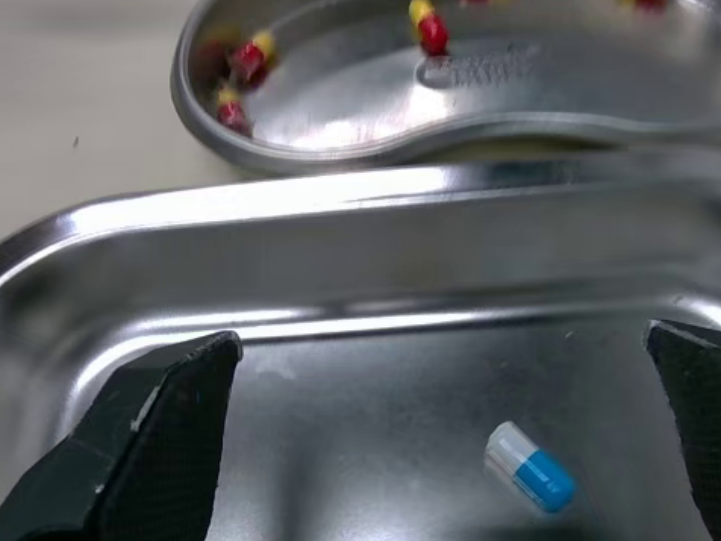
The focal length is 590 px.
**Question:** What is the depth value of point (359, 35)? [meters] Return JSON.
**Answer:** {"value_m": 0.211}

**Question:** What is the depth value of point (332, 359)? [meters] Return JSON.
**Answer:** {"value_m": 0.138}

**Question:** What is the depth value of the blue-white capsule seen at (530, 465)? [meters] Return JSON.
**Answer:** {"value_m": 0.116}

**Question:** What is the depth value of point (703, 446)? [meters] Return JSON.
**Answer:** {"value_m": 0.080}

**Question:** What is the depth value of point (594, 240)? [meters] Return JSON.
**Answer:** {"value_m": 0.133}

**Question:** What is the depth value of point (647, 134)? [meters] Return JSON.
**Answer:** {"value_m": 0.143}

